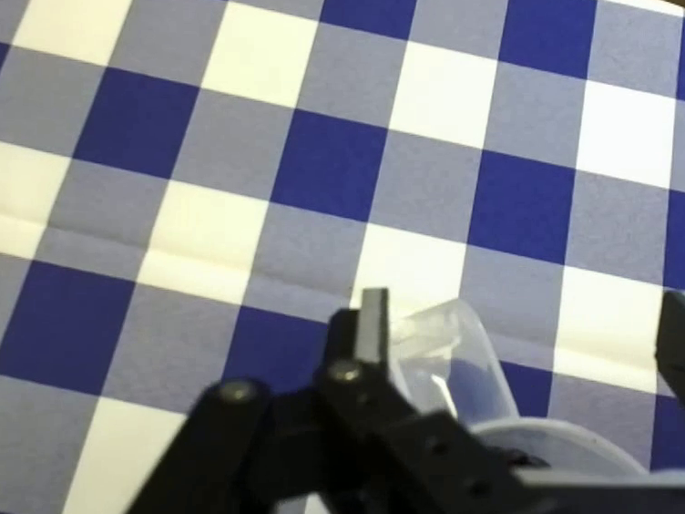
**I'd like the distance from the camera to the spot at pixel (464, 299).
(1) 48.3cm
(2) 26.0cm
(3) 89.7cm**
(2)

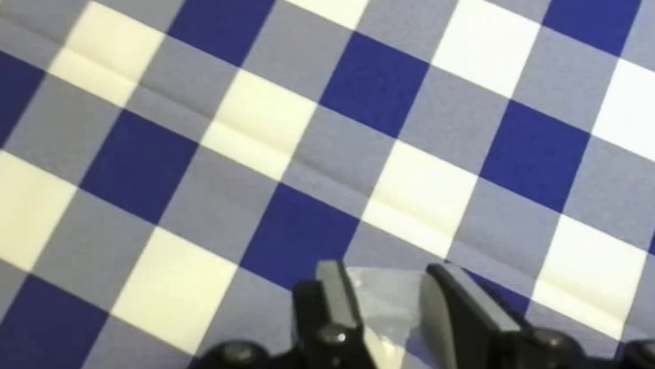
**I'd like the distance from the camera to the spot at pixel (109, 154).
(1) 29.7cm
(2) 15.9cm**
(1)

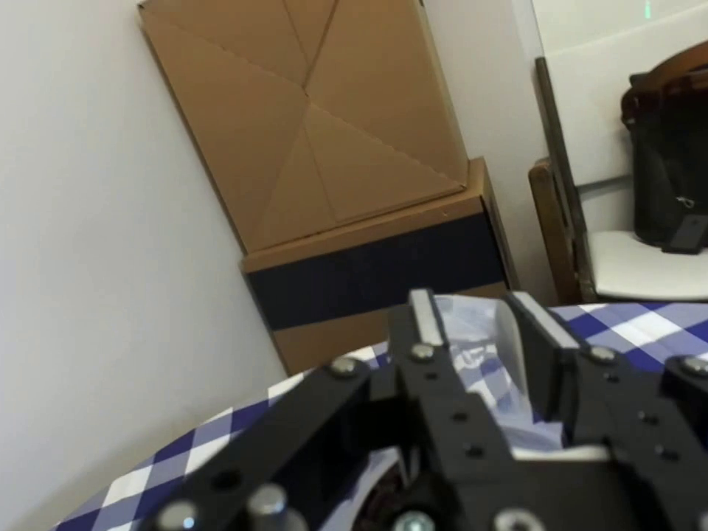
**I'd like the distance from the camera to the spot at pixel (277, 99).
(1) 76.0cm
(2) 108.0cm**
(2)

